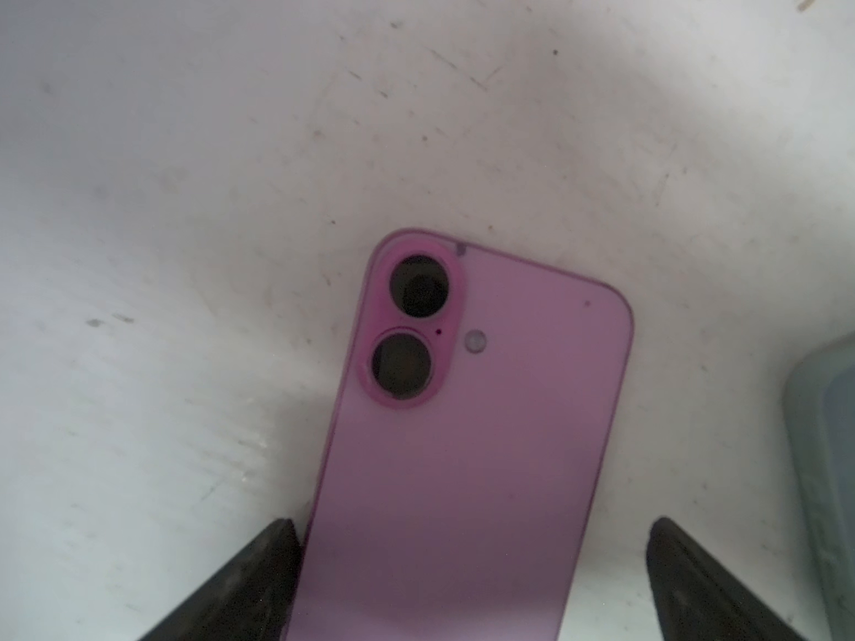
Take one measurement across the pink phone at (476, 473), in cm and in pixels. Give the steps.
True span ≈ 7.5 cm
Edge pixels: (327, 439), (592, 501)
Span in the image = √((592 - 327)² + (501 - 439)²) = 272 px
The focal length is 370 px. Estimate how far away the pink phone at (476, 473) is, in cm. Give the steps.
Depth = focal length · true span / span in the image = 370 · 7.5 / 272 = 10.2 cm
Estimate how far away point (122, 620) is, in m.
0.091
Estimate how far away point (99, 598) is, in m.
0.090
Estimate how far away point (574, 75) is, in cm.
9.8
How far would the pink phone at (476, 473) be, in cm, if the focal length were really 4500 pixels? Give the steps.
Depth = focal length · true span / span in the image = 4500 · 7.5 / 272 = 124.1 cm
